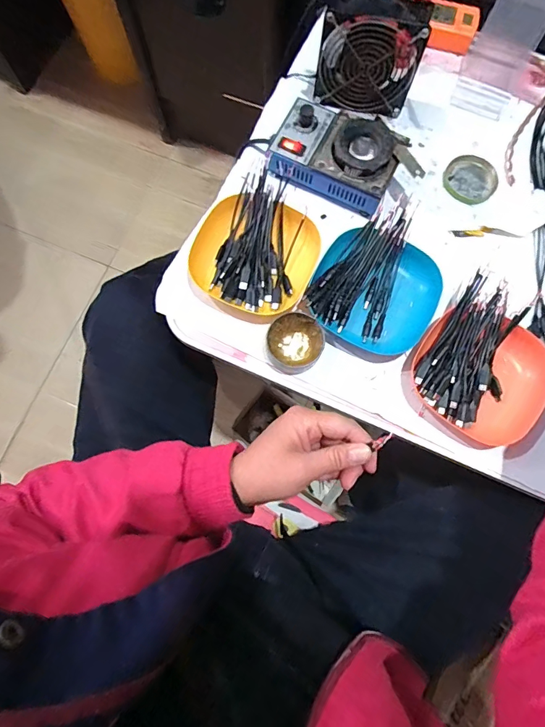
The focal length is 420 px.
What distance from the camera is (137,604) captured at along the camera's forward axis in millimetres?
240

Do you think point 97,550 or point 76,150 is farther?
point 76,150

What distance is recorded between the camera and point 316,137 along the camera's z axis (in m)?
0.508

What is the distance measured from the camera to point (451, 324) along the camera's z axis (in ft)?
1.497

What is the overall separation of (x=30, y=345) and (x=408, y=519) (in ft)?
2.934

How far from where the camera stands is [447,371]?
446 mm

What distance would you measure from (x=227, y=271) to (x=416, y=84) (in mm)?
385

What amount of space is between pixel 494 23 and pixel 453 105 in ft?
0.320

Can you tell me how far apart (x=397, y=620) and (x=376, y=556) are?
2.95 inches

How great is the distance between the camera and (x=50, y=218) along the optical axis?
1.375 metres

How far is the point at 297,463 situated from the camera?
0.327 metres

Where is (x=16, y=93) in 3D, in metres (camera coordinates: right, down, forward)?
(-0.772, -0.817, 1.262)

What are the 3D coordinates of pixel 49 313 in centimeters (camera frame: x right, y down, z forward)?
(-52.8, -11.8, 98.7)

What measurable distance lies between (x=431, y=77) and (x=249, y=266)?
39.0cm

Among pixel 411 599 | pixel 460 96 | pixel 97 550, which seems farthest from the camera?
pixel 460 96

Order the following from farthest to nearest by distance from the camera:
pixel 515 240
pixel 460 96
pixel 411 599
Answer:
pixel 460 96 → pixel 515 240 → pixel 411 599

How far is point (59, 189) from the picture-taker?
1.380 meters

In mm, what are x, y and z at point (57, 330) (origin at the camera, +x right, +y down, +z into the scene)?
(-511, -78, 990)

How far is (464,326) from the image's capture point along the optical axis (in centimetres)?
45.2

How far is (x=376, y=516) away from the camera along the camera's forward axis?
0.570m

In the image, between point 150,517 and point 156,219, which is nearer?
point 150,517

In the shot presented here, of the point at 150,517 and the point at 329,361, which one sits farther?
the point at 329,361

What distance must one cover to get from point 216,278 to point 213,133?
0.805 m
